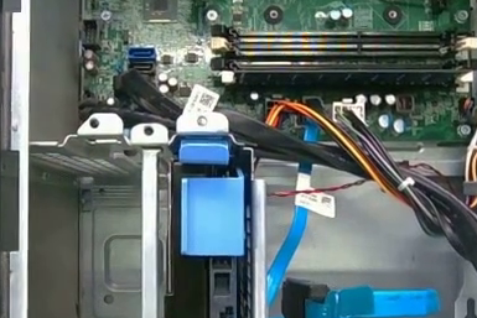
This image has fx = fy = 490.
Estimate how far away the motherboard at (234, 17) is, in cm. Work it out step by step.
Physical size ≈ 24.1 cm
Edge pixels: (84, 17), (471, 17)
Size in the image = 471 - 84 = 387 px
Depth = focal length × physical size / size in the image = 490 × 24.1 / 387 = 30.5 cm
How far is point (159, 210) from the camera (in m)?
0.171
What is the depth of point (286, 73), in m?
0.280
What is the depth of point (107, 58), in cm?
30.6
